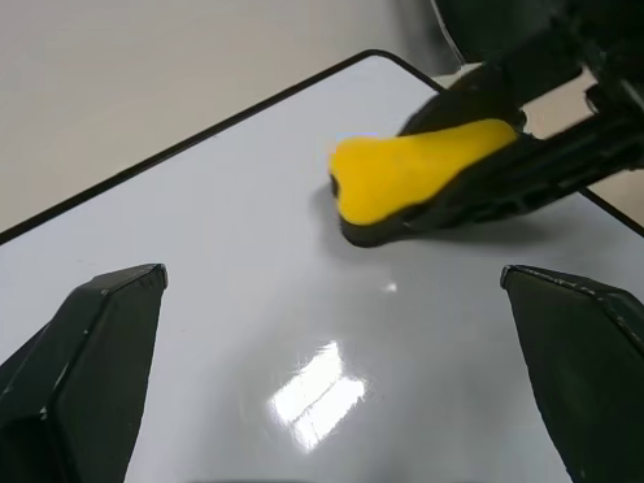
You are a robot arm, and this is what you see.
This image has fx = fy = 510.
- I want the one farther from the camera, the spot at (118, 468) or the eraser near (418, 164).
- That would be the eraser near (418, 164).
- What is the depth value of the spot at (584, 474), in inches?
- 3.1 inches, roughly.
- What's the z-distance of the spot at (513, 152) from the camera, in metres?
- It's 0.162 metres away.
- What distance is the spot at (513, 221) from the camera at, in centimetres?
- 20.6 centimetres from the camera.
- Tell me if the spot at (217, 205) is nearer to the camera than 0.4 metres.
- yes
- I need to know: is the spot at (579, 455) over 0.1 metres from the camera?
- no
